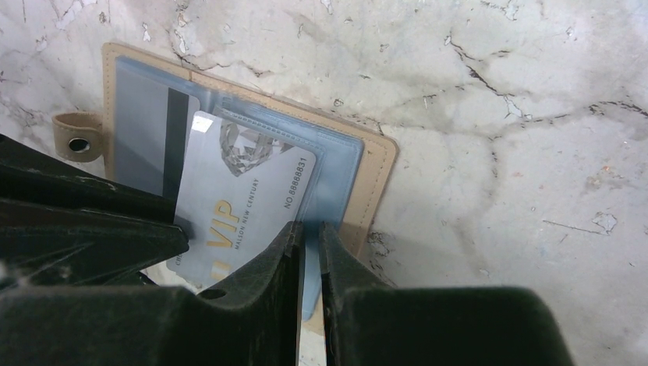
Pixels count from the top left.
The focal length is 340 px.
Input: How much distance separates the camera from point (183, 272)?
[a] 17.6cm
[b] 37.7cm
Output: [a] 17.6cm
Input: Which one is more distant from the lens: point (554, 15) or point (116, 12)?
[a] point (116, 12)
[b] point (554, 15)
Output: [a] point (116, 12)
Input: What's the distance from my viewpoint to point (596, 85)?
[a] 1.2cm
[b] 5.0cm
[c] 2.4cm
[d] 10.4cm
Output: [d] 10.4cm
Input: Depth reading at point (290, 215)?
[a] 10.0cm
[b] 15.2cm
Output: [b] 15.2cm
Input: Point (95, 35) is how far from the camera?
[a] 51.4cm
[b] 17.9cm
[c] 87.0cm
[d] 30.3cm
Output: [b] 17.9cm
